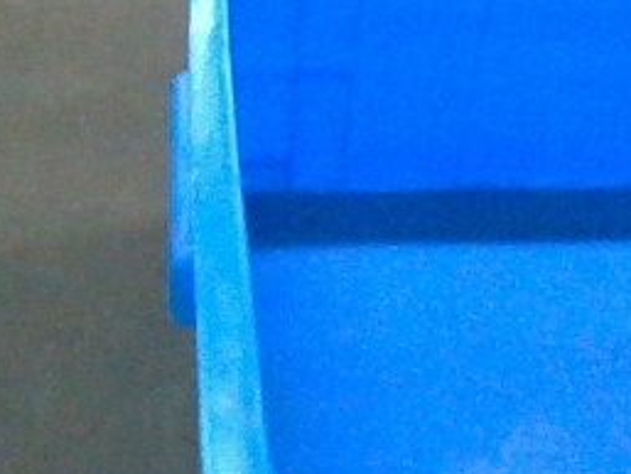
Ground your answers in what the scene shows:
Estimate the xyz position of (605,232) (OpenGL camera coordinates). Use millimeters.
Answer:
(151, 4, -535)

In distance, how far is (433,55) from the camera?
0.489 meters

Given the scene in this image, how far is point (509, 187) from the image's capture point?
551 millimetres

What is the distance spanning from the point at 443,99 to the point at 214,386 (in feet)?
1.003

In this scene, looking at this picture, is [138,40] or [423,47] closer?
[423,47]

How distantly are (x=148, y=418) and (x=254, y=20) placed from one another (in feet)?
0.620

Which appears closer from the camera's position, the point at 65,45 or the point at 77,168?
the point at 77,168

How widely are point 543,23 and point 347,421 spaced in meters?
0.212

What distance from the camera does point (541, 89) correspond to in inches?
20.07

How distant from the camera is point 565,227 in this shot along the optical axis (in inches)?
21.08

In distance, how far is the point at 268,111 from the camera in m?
0.501

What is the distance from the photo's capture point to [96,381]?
0.448 m

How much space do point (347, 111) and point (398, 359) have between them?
0.128 meters

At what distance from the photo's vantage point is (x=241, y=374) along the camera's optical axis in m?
0.237

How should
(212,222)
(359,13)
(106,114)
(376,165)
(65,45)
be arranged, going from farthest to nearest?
(65,45) > (106,114) > (376,165) > (359,13) > (212,222)

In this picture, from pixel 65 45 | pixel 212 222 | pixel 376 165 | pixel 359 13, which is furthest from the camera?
pixel 65 45

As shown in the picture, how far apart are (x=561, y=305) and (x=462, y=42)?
137mm

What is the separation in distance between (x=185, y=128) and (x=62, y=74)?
0.360 m

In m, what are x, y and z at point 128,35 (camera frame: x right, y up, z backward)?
(-0.135, 0.147, -0.701)

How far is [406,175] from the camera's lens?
21.17 inches

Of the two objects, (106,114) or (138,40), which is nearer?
(106,114)

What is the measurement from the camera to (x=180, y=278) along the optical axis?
0.260 metres

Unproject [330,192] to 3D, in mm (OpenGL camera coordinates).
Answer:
(7, 25, -539)
